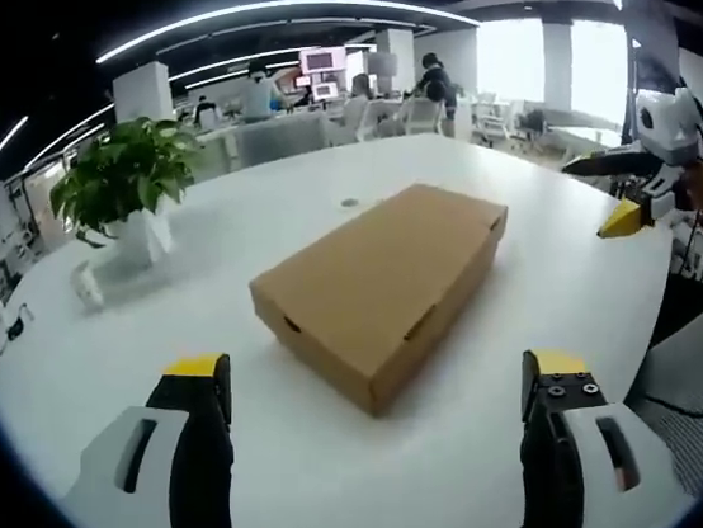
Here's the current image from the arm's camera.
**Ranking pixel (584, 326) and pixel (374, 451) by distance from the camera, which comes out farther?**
Pixel (584, 326), by depth.

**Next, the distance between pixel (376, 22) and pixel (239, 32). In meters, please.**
Straight line: 2.904 meters.

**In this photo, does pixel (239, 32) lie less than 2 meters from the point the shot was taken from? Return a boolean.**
false

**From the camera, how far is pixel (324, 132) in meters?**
Close to 1.111 meters.

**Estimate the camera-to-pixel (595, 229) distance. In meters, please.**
Looks like 0.392 meters.

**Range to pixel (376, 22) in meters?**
About 3.973 meters.

